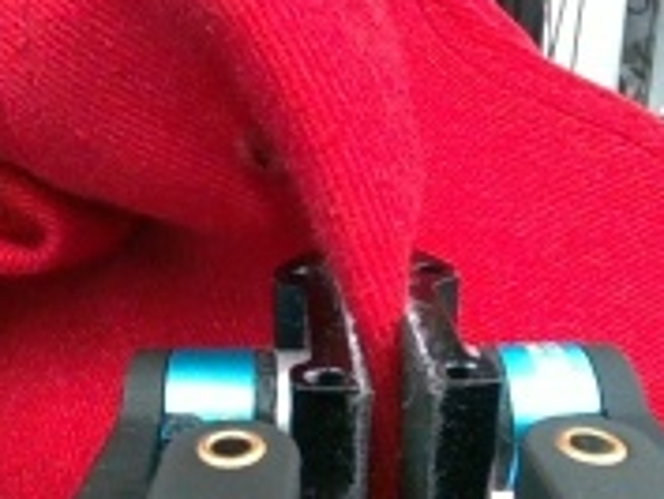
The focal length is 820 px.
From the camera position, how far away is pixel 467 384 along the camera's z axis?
0.080 m

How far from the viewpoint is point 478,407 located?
8.1cm

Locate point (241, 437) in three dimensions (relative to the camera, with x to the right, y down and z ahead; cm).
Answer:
(-0.8, 1.7, 7.1)

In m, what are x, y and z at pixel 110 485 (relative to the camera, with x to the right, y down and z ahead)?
(-0.020, 0.021, 0.072)

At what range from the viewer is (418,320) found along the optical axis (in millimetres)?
92

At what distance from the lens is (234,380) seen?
85 mm

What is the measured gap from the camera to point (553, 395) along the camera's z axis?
8.3cm

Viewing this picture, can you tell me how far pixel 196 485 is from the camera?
64 mm

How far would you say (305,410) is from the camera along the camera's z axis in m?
0.082

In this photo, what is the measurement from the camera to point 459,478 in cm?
8.3

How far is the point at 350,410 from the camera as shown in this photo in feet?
0.272

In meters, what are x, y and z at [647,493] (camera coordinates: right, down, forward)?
(0.025, 0.019, 0.065)
